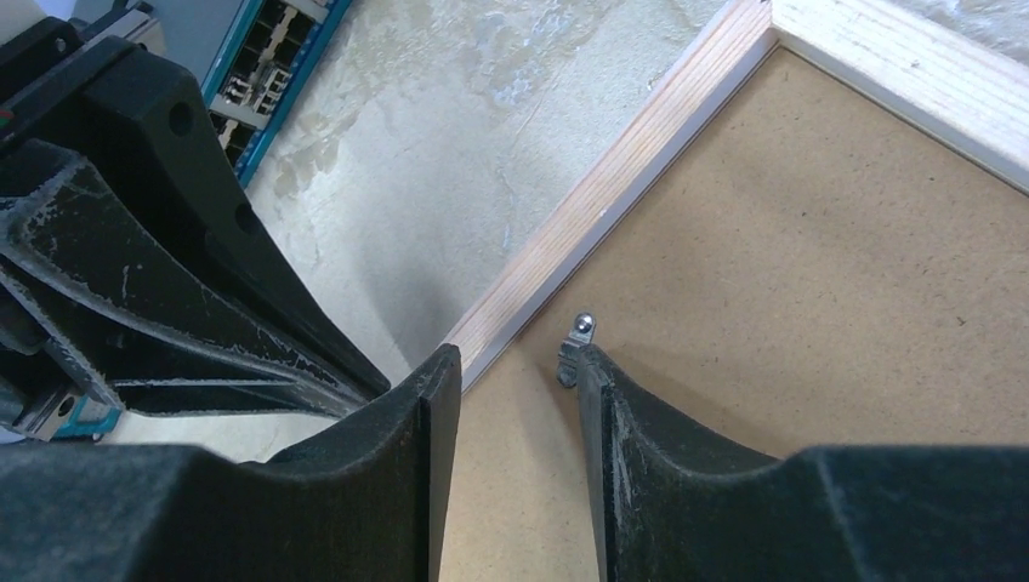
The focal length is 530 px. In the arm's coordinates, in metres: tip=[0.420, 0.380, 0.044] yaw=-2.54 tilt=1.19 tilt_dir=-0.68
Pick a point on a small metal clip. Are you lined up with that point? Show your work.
Small metal clip: at (566, 354)
Spot straight below the gripper: (551, 358)
Gap right in the picture ≈ 0.005 m
Gap up in the picture ≈ 0.000 m
Picture right, in the arm's axes = (cos(yaw), sin(yaw)) = (cos(-2.54), sin(-2.54)) = (-0.824, -0.566)
Picture up, in the arm's axes = (-sin(yaw), cos(yaw)) = (0.566, -0.824)
Move = gap right × picture right + gap up × picture up = 0.005 × (-0.824, -0.566) + 0.000 × (0.566, -0.824) = (-0.004, -0.003) m
New position = tip + move = (0.420, 0.380) + (-0.004, -0.003) = (0.416, 0.377) m
Distance to move = √((-0.004)² + (-0.003)²) = 0.005 m
Lined up (within 0.02 m)? 0.005 < 0.02, so yes
